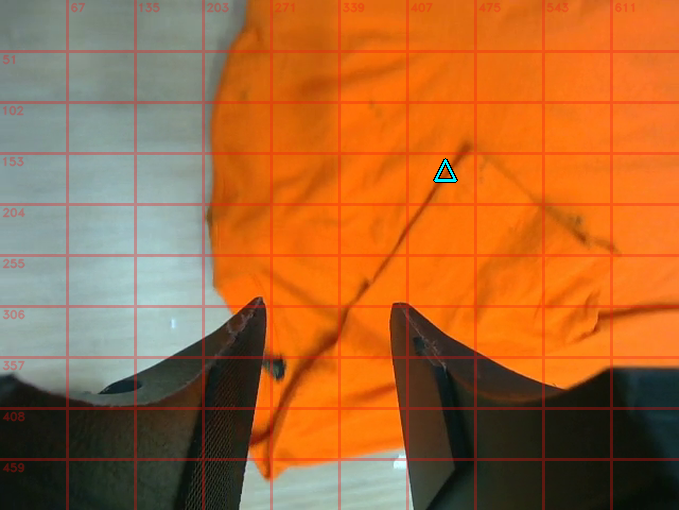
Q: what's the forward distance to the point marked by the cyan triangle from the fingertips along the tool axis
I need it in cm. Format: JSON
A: {"value_cm": 11.2}
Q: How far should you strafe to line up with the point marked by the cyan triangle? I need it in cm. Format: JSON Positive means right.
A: {"right_cm": 6.6}
